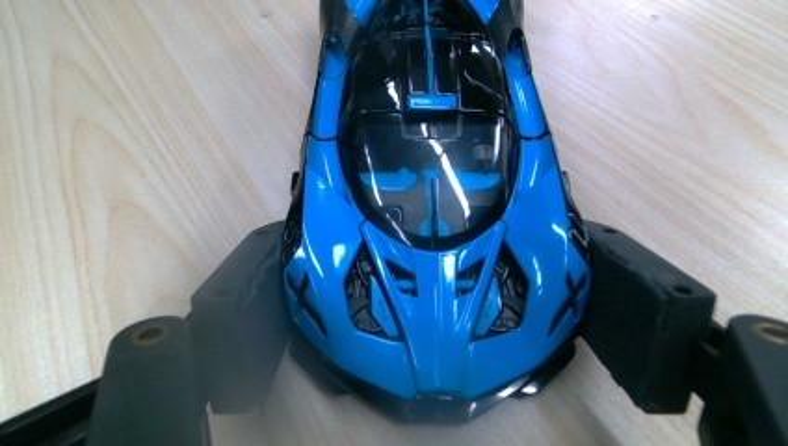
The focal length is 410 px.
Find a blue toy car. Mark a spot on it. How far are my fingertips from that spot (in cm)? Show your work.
Where the fingertips would meet: pixel (425, 246), depth: about 11.2 cm
Blue toy car: pixel (435, 244), depth: about 8.8 cm
Forward = object depth - fingertip depth = 8.8 - 11.2 = -2.4 cm
Right of the fingertips: about 0.0 cm
Down from the fingertips: about -0.2 cm
Total distance = sqrt(forward^2 + right^2 + down^2) = sqrt((-2.4)^2 + 0.0^2 + (-0.2)^2) = 2.4 cm
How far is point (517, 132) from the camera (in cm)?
10.2
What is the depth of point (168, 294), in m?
0.11
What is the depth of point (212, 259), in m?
0.11
